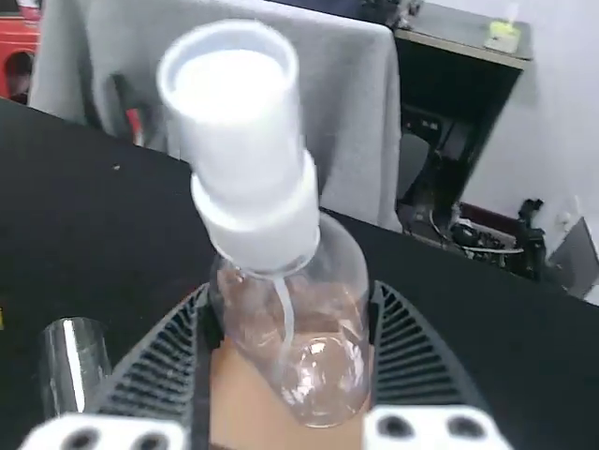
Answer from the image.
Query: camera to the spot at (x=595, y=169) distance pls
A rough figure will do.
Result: 47 in
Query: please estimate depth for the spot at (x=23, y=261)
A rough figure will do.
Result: 15 in
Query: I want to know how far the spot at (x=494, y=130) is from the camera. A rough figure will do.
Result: 54 in
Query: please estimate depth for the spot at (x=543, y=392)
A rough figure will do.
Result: 13 in
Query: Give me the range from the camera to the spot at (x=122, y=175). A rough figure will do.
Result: 19 in
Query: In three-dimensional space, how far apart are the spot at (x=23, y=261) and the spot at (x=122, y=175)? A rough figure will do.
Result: 5 in
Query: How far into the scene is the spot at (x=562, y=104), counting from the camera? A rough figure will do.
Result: 49 in
